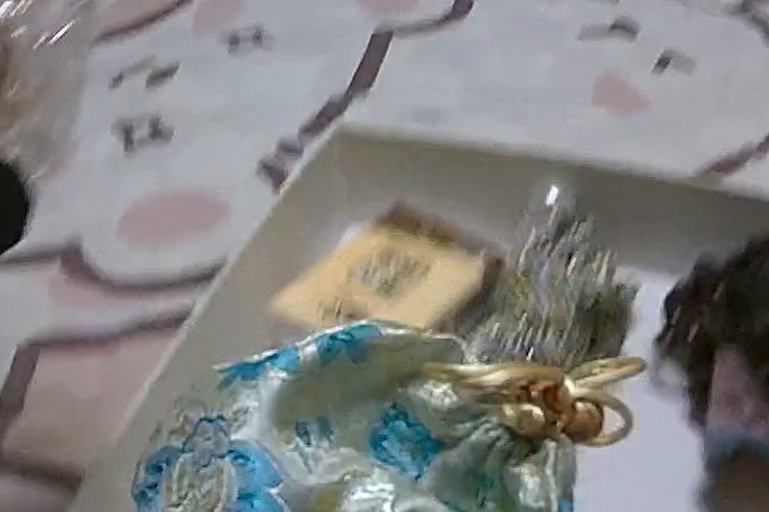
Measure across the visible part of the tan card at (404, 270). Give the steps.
Physical size ≈ 6.9 cm
Edges: (303, 270), (490, 270)
Apparent size = 490 − 303 = 187 px
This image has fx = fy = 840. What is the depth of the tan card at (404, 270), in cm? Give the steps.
Distance = focal length × physical size ÷ apparent size = 840 × 6.9 ÷ 187 = 31.0 cm
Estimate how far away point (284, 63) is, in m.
0.457
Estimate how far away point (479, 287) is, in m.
0.299
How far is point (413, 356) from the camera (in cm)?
14.0
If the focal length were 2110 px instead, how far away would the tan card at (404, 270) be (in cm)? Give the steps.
Distance = focal length × physical size ÷ apparent size = 2110 × 6.9 ÷ 187 = 77.9 cm
